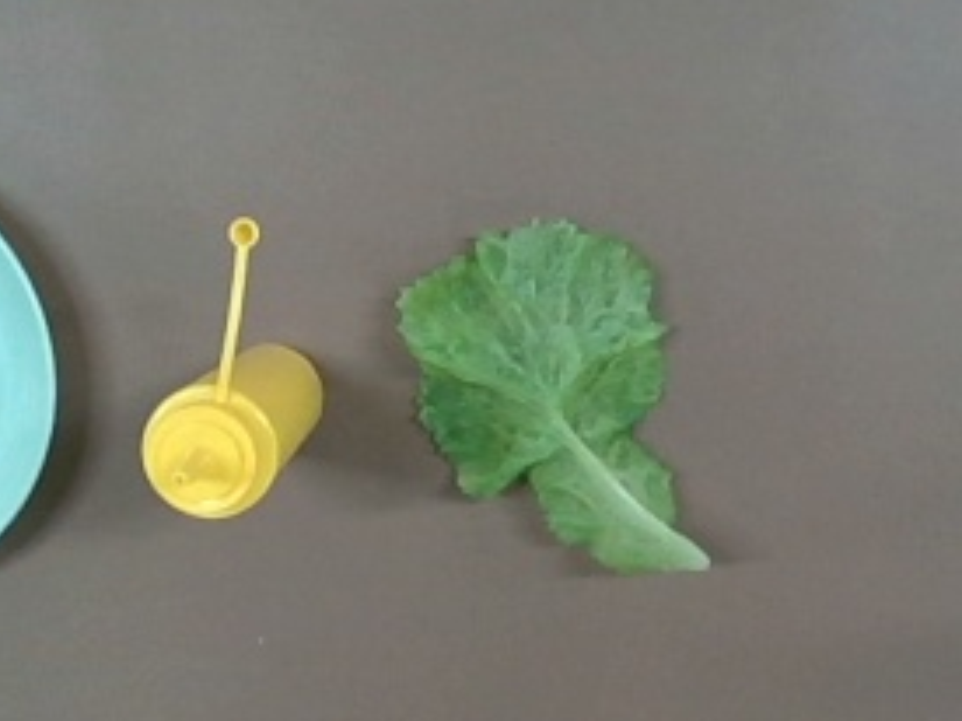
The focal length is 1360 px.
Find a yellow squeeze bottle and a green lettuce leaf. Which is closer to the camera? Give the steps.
Yellow squeeze bottle: pixel (222, 439), depth ≈ 46.2 cm
Green lettuce leaf: pixel (529, 334), depth ≈ 58.9 cm
Comparison: 46.2 < 58.9
Closer: yellow squeeze bottle
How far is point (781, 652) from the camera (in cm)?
63.4
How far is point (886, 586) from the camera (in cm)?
62.8
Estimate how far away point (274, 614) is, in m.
0.633
